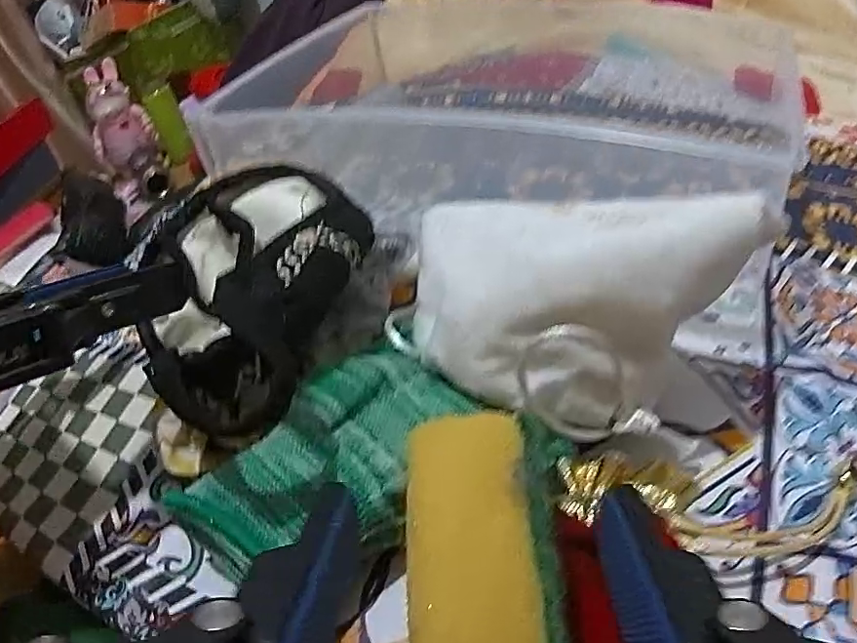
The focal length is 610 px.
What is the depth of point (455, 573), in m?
0.112
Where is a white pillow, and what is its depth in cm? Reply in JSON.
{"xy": [589, 284], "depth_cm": 14.7}
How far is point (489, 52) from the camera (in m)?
0.339
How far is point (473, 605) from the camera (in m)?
0.107
